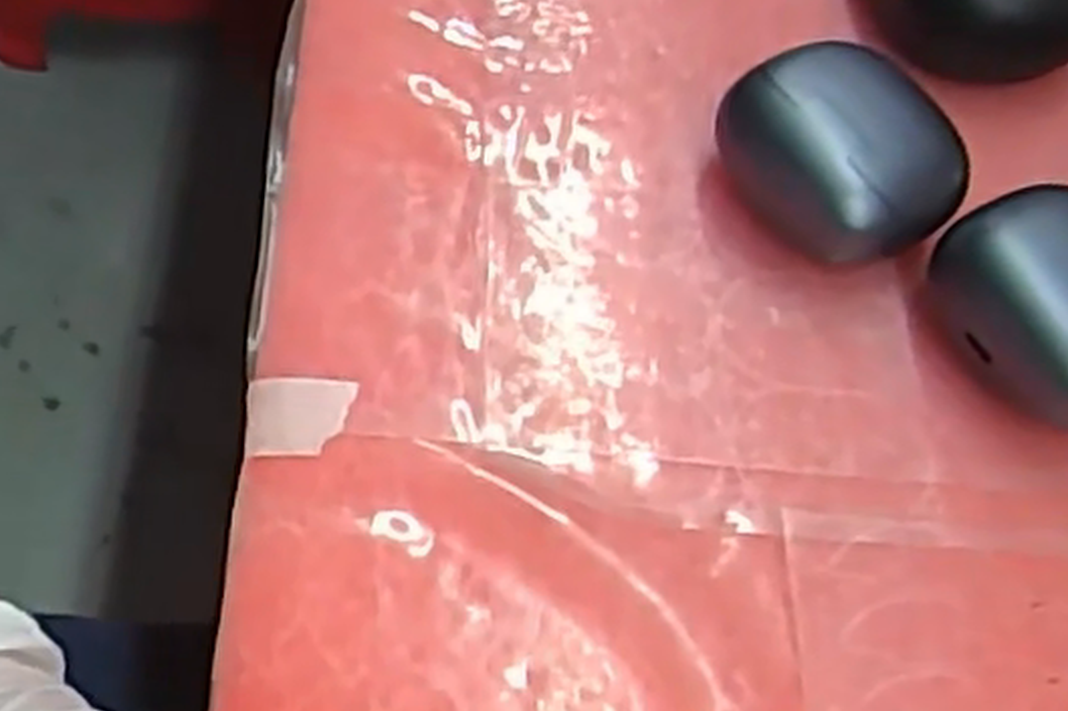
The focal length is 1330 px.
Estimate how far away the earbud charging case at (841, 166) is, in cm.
32.1
